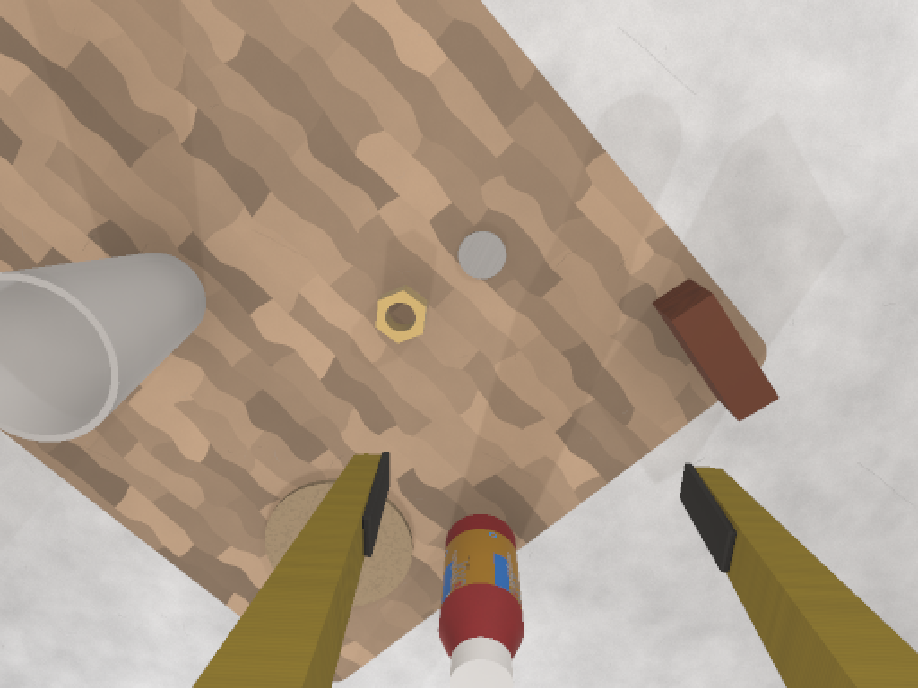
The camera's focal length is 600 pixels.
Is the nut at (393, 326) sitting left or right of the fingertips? I'm going with left.
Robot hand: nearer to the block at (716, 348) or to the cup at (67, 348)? The block is nearer.
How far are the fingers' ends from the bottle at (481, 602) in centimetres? Around 22.7 centimetres to the bottle at (481, 602).
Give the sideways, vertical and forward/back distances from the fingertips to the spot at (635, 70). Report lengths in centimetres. Go 6.5 centimetres to the right, 8.6 centimetres up and 22.8 centimetres forward.
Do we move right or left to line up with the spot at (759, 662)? Right!
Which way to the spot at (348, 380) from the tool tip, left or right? Pretty sure it's left.
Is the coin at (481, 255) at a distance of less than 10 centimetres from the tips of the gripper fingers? no
